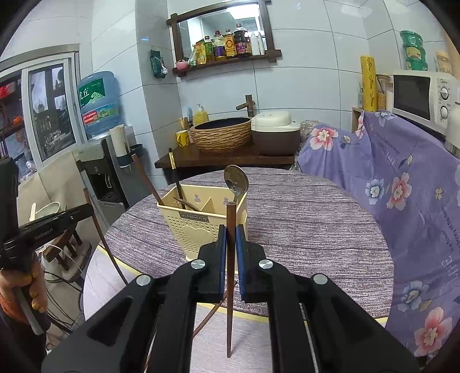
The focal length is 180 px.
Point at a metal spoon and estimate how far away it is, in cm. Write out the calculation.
Pixel: (235, 178)
Edge pixels: (230, 165), (242, 194)
Span in pixels = √((242 − 230)² + (194 − 165)²) = 31 px
Real span ≈ 4.8 cm
Depth = focal length × real span ÷ span in pixels = 180 × 4.8 ÷ 31 = 27.9 cm
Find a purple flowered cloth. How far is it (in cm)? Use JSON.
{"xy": [376, 172], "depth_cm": 68.0}
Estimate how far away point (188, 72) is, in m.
1.104
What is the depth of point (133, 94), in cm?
86.6
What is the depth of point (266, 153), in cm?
82.1
